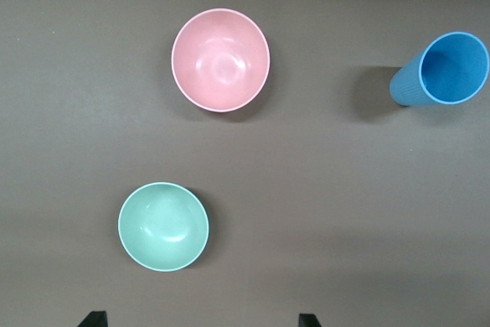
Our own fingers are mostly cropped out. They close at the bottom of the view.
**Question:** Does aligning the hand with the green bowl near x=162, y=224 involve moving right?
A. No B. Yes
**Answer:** A

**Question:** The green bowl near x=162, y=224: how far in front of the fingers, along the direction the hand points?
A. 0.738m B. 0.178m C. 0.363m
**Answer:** C

